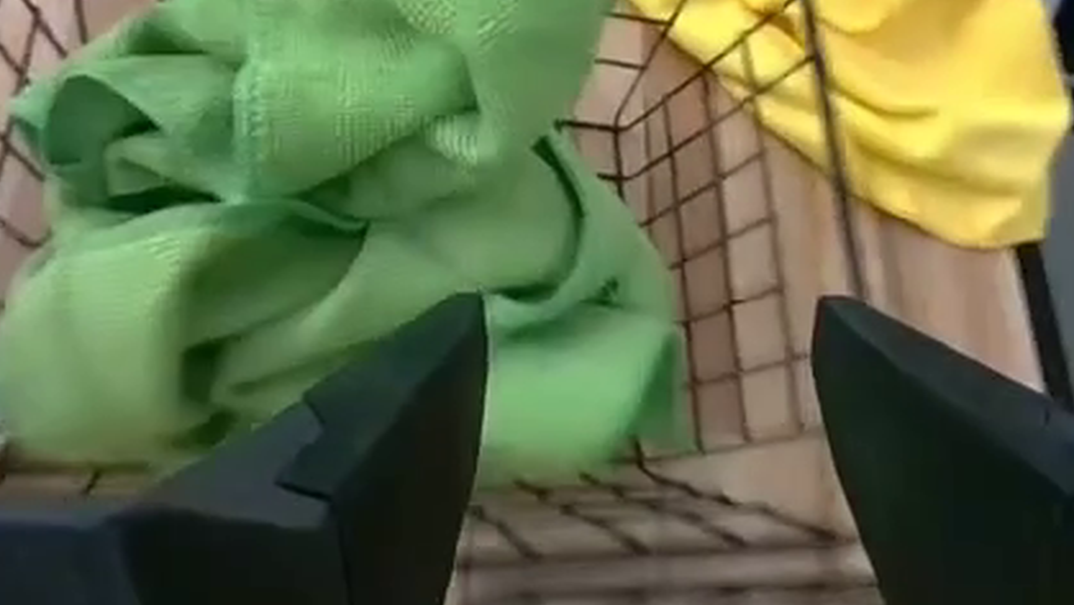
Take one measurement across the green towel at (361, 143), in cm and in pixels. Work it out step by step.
True size: about 17.3 cm
Endpoints: (20, 131), (576, 152)
Apparent size = sqrt((576 - 20)^2 + (152 - 131)^2) = 556 px
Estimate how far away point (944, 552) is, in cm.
7.6
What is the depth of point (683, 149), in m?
0.406
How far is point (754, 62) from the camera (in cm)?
43.3
